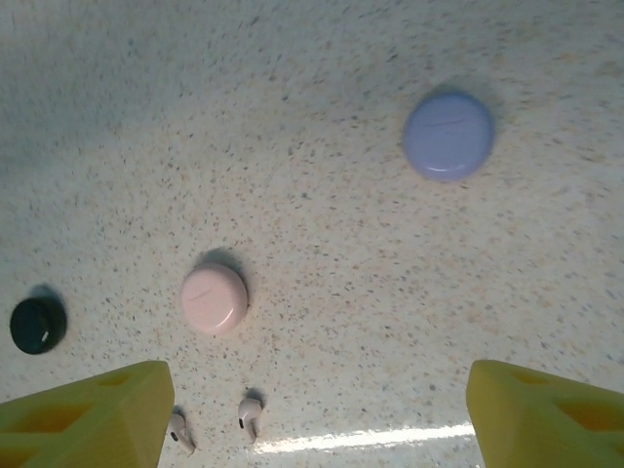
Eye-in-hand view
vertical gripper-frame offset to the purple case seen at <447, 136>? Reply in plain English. 3.0 cm up.
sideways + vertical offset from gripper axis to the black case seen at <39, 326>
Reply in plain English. Move the gripper 22.8 cm to the left and 13.1 cm down.
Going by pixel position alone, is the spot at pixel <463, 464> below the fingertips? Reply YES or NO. YES.
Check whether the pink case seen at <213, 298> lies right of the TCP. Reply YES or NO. NO.
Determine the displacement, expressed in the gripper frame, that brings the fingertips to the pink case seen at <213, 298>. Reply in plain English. In the end effector's own frame, reaching the pink case seen at <213, 298> takes a move of 6.9 cm to the left, 7.7 cm down and 14.2 cm forward.
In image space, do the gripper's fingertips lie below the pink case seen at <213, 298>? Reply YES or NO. YES.
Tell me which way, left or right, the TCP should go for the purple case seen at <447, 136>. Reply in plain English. I'm going with right.
